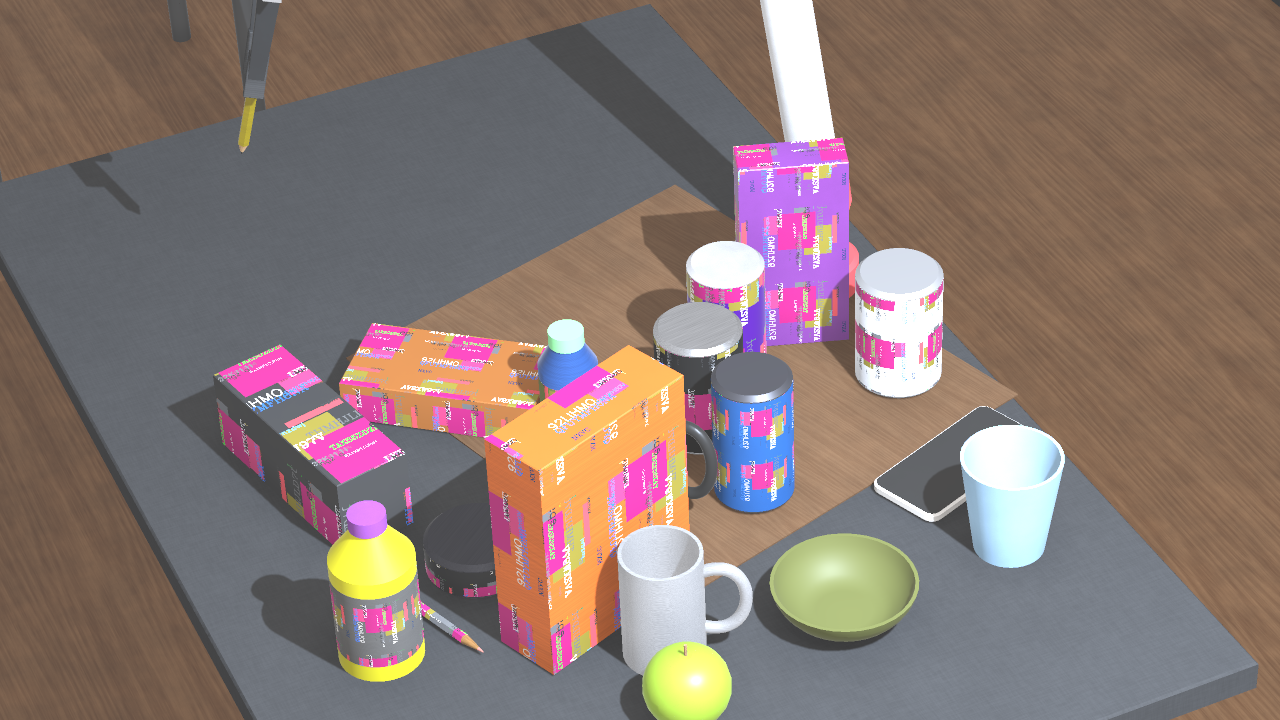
Depth to the cup at <1011, 492>, please. (Unit: meters) Digits only. 2.60
depth of the can at <898, 322>
(Unit: meters) Digits only. 2.79
Is the spot at <102, 477> more in the foreground than the box at <797, 234>? Return a boolean. false
I'm trying to figure out how much farther back the spot at <744, 127> is than the spot at <1118, 548>. Any idea, in meters? Digits only. 0.51
